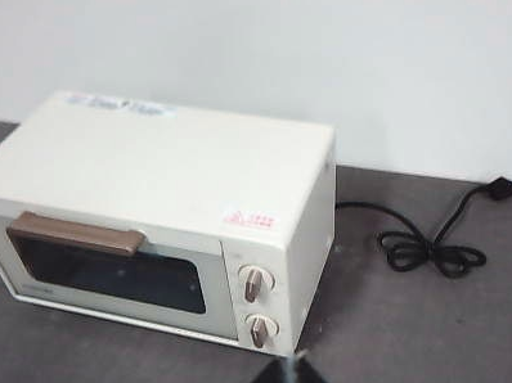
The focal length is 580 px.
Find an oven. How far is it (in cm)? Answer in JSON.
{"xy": [144, 216], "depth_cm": 54.7}
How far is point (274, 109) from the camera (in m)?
0.893
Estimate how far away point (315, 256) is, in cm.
67.0
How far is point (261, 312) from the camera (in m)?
0.595
